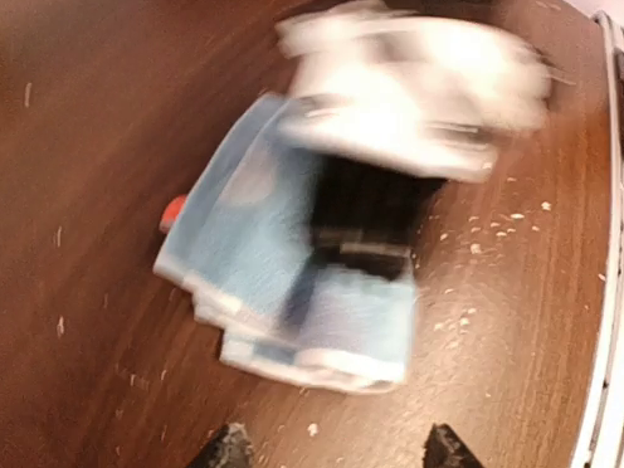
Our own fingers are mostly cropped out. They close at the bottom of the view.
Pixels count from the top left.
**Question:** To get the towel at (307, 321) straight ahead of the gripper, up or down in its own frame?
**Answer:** down

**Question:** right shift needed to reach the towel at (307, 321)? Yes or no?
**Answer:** no

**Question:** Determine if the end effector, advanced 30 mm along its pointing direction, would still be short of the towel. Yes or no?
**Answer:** yes

